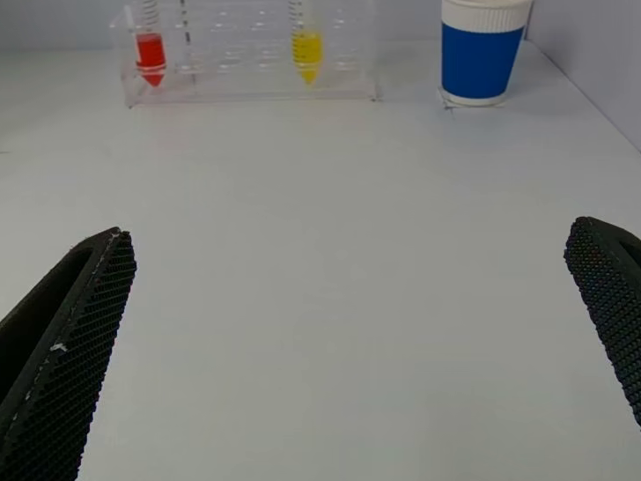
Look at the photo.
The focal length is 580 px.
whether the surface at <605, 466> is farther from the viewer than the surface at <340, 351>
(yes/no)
no
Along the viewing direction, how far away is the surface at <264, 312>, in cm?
I'd say 31.7 centimeters.
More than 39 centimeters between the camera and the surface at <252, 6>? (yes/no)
yes
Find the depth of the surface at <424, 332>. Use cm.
Close to 30.3 centimeters.
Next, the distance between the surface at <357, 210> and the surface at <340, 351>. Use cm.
I'd say 13.2 centimeters.
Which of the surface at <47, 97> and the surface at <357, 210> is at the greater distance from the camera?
I'd go with the surface at <47, 97>.
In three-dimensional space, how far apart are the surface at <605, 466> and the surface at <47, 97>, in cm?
About 56.7 centimeters apart.
